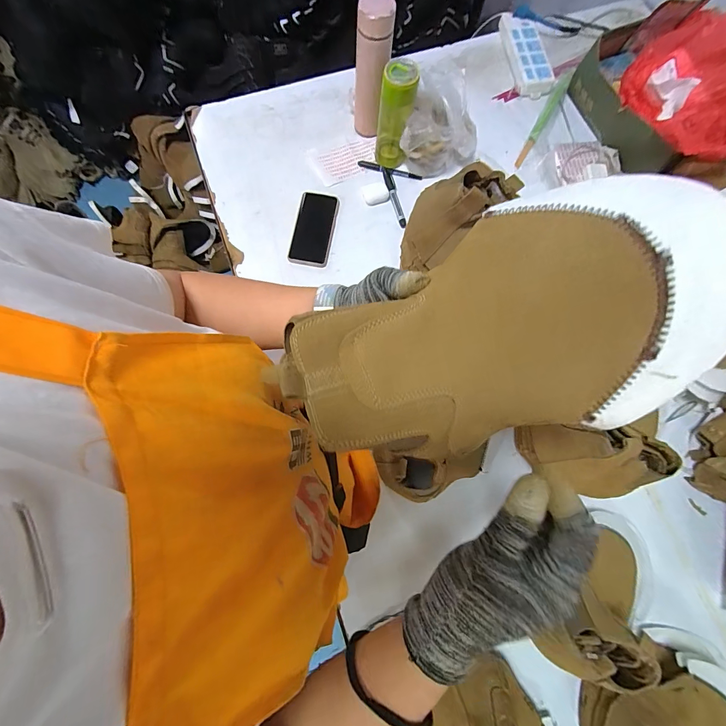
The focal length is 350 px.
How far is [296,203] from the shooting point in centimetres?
75.4

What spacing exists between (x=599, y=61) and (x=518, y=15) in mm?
270

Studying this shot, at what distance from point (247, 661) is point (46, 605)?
115mm

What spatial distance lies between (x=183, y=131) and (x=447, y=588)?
5.348ft

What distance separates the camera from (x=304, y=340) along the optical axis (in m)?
0.238

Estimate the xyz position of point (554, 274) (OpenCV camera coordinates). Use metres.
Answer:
(0.112, -0.052, 0.210)

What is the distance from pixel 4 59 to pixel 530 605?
7.886 ft

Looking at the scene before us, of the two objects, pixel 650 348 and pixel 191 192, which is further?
pixel 191 192

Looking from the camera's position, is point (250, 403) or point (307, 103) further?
point (307, 103)

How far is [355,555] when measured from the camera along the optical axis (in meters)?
0.602

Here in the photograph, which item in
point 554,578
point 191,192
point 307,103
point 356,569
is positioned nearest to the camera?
point 554,578

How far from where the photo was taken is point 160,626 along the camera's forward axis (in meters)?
0.163

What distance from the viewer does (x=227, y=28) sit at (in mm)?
1313

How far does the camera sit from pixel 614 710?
49.2cm

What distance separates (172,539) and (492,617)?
19.0 centimetres

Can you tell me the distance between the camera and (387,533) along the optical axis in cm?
60.6

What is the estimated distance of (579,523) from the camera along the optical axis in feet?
0.736

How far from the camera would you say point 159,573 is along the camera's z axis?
17.0 cm

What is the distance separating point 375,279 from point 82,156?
2.024m

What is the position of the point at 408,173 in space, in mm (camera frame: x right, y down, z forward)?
(100, -425, 794)

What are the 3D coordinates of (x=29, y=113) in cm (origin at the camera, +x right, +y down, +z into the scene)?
(-142.6, -106.4, 147.2)

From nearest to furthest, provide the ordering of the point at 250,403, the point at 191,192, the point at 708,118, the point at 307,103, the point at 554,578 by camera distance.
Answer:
the point at 554,578, the point at 250,403, the point at 708,118, the point at 307,103, the point at 191,192
